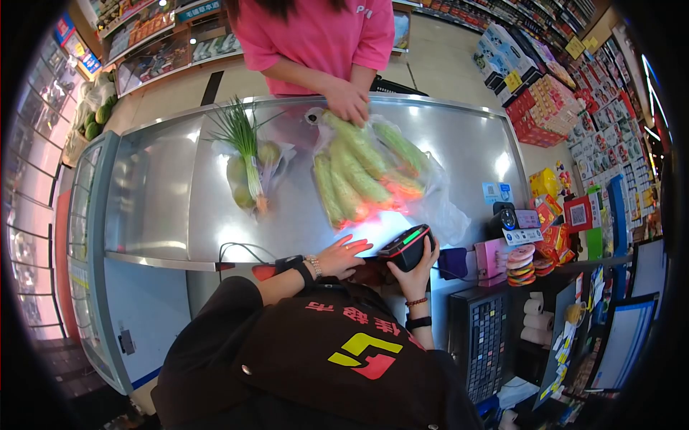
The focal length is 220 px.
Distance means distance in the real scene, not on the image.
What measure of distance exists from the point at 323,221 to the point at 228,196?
296 millimetres

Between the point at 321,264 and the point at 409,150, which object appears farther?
the point at 409,150

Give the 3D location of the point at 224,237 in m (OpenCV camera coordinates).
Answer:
(-0.334, 0.099, 0.560)

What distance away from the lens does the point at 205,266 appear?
525 millimetres

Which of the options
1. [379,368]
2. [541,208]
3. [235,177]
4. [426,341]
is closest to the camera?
[379,368]

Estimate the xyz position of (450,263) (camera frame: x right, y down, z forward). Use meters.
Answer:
(0.310, 0.174, 0.562)

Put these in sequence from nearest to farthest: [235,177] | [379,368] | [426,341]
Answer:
[379,368] → [426,341] → [235,177]

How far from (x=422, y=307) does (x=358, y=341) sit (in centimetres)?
28.5

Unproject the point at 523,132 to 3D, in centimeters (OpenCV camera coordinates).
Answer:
(182.4, -71.2, 157.5)

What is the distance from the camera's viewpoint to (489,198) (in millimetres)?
663

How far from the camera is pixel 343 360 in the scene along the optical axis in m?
0.199

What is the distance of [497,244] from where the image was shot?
0.559 metres

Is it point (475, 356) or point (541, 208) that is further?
point (541, 208)

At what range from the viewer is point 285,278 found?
44.6cm

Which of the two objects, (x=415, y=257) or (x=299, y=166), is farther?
(x=299, y=166)

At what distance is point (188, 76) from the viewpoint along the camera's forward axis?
1644 millimetres

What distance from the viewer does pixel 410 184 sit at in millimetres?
590

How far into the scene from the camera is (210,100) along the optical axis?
157.1cm

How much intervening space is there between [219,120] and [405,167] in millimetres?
619

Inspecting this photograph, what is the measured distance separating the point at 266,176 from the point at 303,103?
0.281 metres

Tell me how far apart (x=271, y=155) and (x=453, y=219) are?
526 millimetres

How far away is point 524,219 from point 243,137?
922mm

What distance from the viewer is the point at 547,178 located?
62.9 cm
